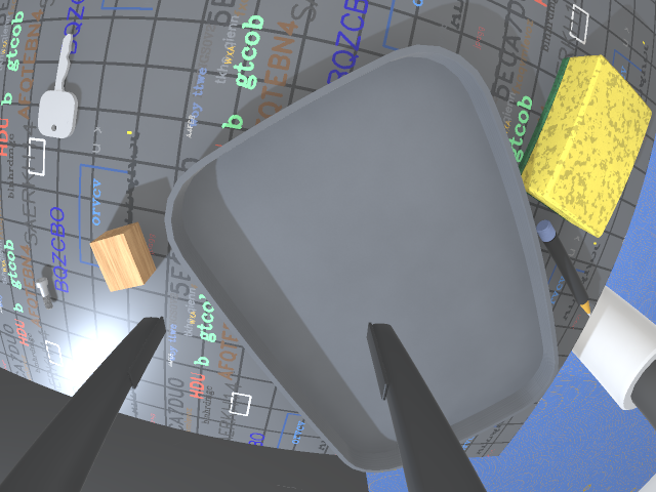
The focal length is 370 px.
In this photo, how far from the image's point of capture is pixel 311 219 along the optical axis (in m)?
0.191

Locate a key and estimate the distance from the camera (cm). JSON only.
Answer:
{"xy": [58, 100], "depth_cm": 15.3}

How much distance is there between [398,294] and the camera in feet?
0.694

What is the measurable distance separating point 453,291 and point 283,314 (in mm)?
104

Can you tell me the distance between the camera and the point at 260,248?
0.195 metres

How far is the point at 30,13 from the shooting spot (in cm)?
13.2

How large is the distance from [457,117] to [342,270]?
10.4cm

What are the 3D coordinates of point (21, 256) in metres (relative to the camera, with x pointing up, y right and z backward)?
(-0.008, -0.210, -0.188)

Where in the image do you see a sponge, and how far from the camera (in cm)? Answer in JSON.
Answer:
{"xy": [585, 142], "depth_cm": 15.2}

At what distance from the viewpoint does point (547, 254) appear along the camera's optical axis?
0.701 feet

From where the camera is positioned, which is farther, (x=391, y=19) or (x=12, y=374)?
(x=12, y=374)

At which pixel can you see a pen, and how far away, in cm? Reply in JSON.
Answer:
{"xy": [564, 263], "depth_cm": 20.5}

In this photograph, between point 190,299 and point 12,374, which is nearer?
point 190,299

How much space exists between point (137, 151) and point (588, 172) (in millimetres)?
242

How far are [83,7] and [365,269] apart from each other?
0.221 metres

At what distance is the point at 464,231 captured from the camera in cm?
20.0

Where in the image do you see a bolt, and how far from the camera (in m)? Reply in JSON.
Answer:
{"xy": [45, 292], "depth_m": 0.192}

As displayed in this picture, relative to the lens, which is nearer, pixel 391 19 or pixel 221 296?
pixel 391 19

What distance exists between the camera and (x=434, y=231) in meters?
0.198

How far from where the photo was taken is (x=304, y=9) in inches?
6.06

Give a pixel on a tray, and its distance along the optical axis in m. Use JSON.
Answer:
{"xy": [376, 244], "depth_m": 0.199}

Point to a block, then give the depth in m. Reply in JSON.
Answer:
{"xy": [123, 257], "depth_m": 0.173}

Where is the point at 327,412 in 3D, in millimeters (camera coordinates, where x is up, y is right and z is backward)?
(-120, 1, -244)
